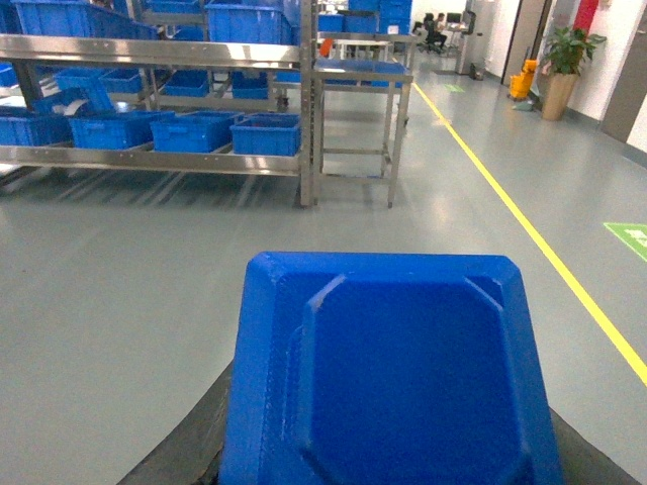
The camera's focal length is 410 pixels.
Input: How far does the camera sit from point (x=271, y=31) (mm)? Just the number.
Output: 1920
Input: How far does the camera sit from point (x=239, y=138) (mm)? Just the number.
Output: 2219
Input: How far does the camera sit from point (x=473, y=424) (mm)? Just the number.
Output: 61
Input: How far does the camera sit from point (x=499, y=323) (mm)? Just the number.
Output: 63
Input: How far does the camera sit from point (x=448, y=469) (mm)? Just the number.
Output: 62
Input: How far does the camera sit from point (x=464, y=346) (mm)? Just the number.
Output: 64
